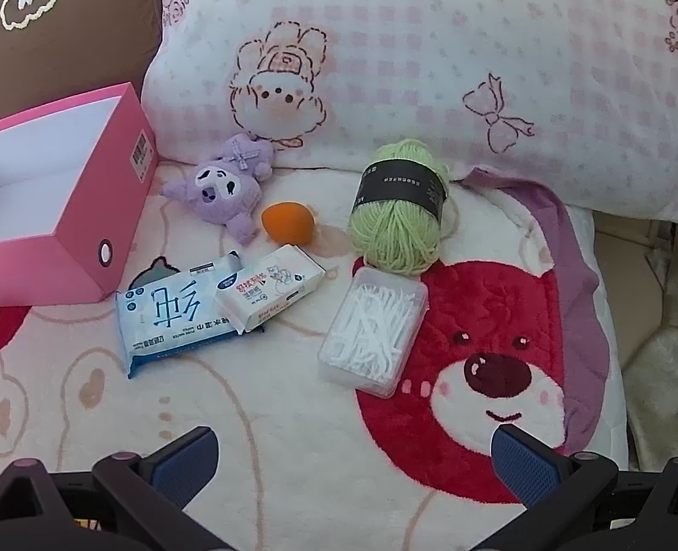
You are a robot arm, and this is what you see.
What's the z-distance of the green yarn ball seen at (401, 213) from the camera? Report lengths in inches. A rough figure will do. Answer in JSON.
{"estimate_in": 13}

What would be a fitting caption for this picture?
A robot gripper faces an assortment of small household items on a bed.

Relative to the camera, is the pink checked pillow seen at (419, 50) nearer than the empty pink box seen at (20, 268)? Answer in JSON.
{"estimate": false}

what depth is the small white packet seen at (268, 289) at
Report lengths in inches. A rough figure will do. Answer in JSON.
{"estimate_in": 13}

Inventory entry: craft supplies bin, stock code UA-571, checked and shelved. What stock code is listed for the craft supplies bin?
The stock code is UA-571.

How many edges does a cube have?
Twelve edges

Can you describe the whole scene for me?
Several small items lie on a pale blanket decorated with a red bear face, in front of a large patterned pillow. They include a purple plush toy, an orange sponge-like object, green yarn, two small packets and a clear case of white sticks. A pink box sits on the left, and two dark gripper jaws reach in from the bottom.

